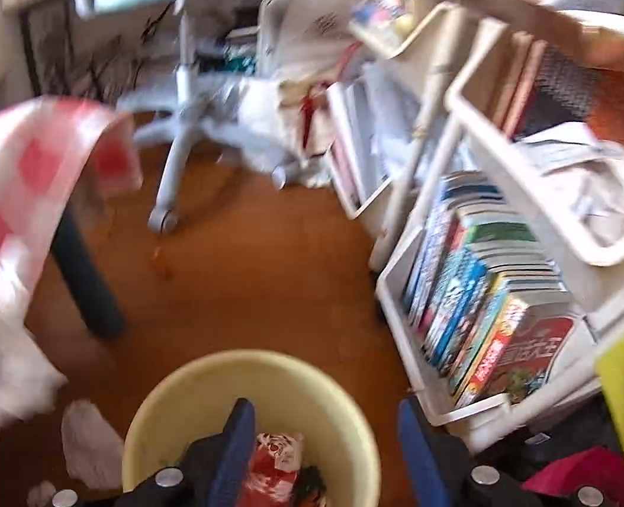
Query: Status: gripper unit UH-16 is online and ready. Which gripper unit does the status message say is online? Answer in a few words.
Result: Unit UH-16
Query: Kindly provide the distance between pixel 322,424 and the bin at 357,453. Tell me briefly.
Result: Roughly 6.5 centimetres.
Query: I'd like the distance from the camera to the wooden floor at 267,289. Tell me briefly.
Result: About 68.3 centimetres from the camera.
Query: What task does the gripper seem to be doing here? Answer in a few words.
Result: Putting litter in a bin
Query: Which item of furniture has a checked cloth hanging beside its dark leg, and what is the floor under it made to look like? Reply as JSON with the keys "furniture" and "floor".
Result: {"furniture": "table", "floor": "wood"}
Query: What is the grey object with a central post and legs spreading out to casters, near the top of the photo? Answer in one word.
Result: chair
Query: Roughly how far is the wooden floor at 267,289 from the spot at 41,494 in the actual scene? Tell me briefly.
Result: 55.6 centimetres or so.
